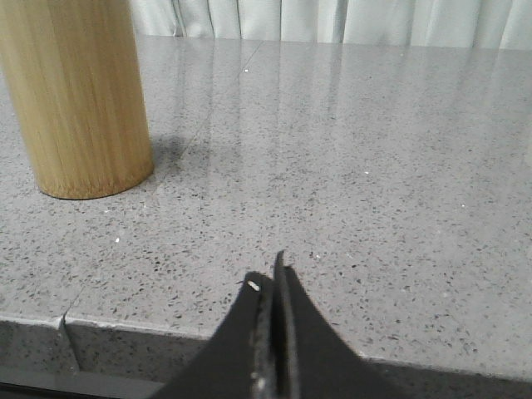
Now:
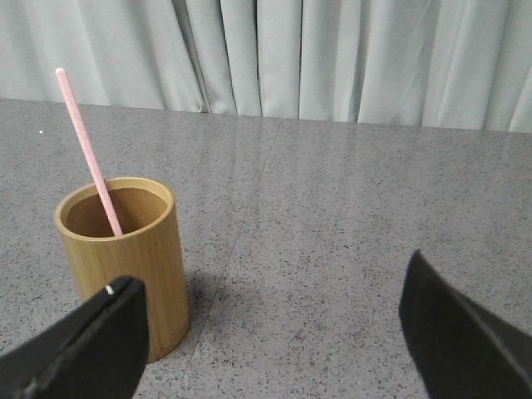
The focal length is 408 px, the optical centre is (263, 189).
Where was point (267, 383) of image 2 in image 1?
[242, 210]
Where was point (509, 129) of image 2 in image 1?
[500, 46]
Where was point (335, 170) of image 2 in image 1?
[320, 72]
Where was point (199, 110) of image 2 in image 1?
[173, 33]
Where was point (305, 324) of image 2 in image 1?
[287, 169]
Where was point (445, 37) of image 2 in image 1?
out of view
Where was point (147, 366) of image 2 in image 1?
[98, 199]
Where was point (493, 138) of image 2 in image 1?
[483, 53]
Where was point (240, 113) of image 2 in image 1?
[218, 36]
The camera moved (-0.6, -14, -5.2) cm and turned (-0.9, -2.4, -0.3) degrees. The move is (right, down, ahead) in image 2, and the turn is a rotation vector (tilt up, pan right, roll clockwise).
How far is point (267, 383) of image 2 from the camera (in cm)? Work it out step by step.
In image 1: (242, 210)
Lens distortion: small
Without the rotation = (242, 210) rotated by (0.9, 2.4, 0.3) degrees = (259, 203)
Parallax in y = 203 - 383 = -180 px
Pixels from centre = 203 - 189 = 14 px
Depth = (focal length × move down - pixels from centre × move ahead) / parallax = (408 × (-14) - 14 × (-5.2)) / (-180) = (-5712 - (-72.8)) / (-180) = -5639.2 / (-180) = 31.3 cm
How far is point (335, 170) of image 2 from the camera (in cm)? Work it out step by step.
In image 1: (320, 72)
Lens distortion: small
Without the rotation = (320, 72) rotated by (0.9, 2.4, 0.3) degrees = (338, 65)
Parallax in y = 65 - 170 = -105 px
Pixels from centre = 65 - 189 = -124 px
Depth = (focal length × move down - pixels from centre × move ahead) / parallax = (408 × (-14) - (-124) × (-5.2)) / (-105) = (-5712 - 644.8) / (-105) = -6356.8 / (-105) = 60.5 cm
